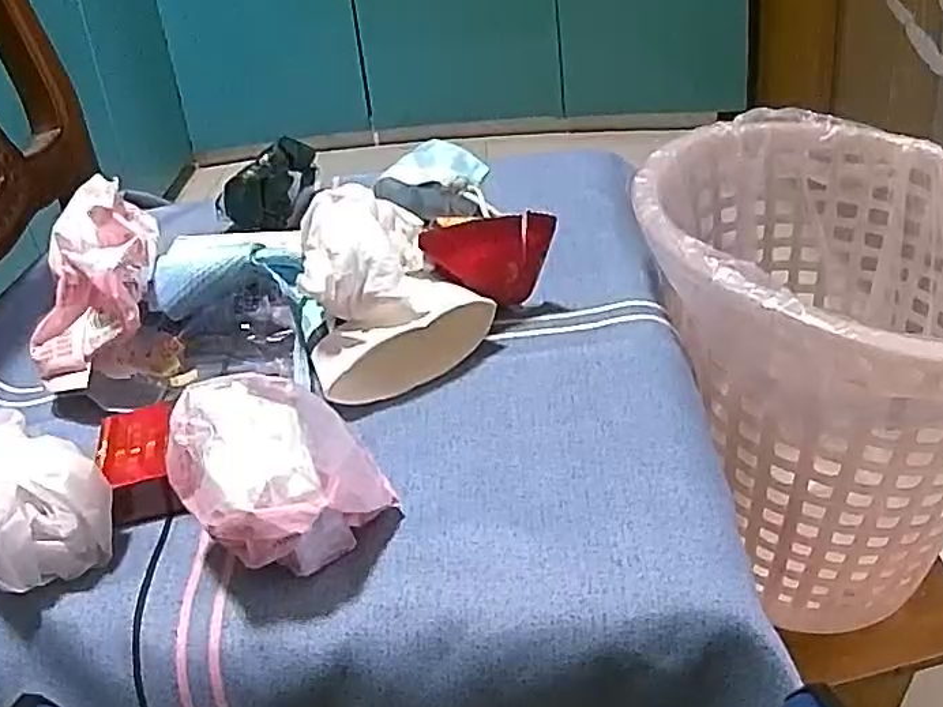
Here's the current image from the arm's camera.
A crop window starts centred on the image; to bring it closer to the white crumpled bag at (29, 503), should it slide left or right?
Left.
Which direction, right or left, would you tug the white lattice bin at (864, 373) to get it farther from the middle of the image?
Right.
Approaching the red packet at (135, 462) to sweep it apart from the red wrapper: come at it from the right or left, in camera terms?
Right.
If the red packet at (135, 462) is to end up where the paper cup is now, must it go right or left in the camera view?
Right.
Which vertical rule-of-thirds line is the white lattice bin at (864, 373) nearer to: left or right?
Right.
